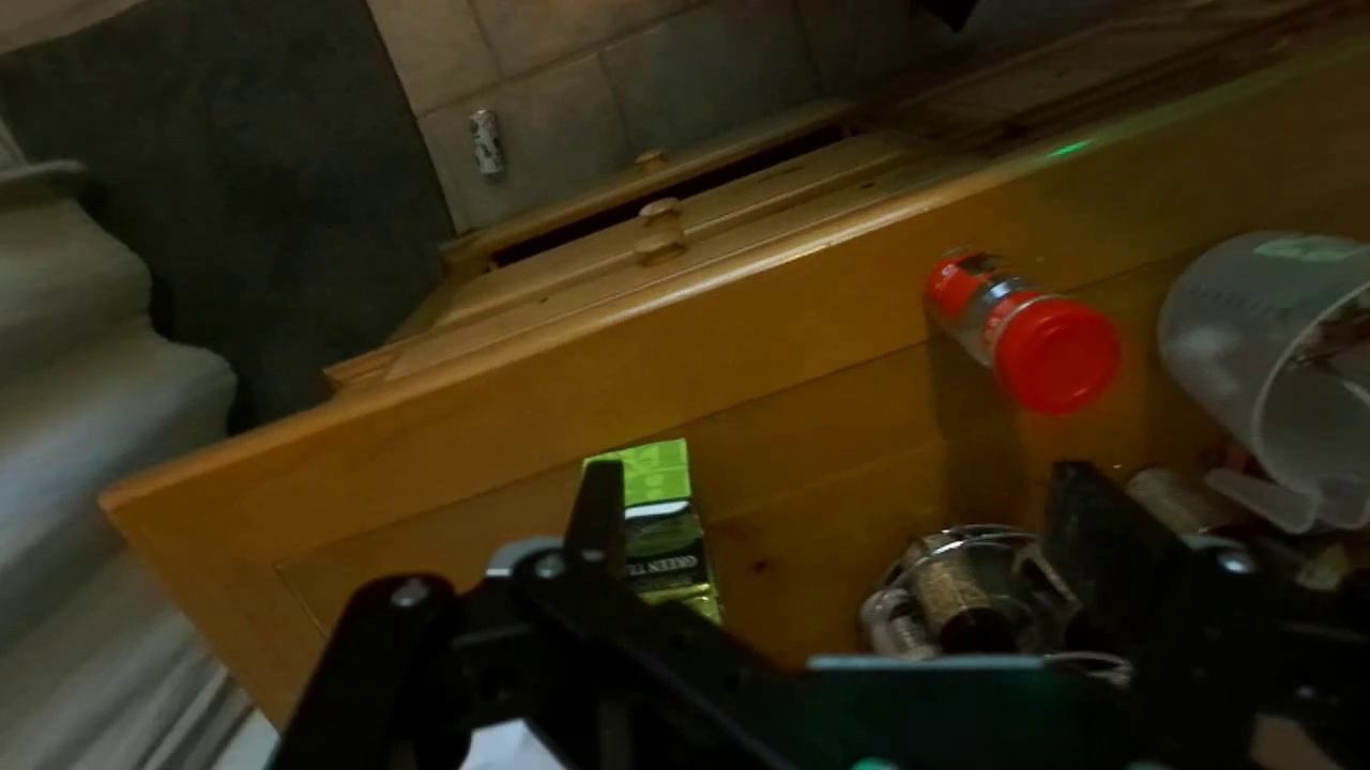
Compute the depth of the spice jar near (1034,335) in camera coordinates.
36.7 cm

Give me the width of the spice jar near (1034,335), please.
4.7 cm

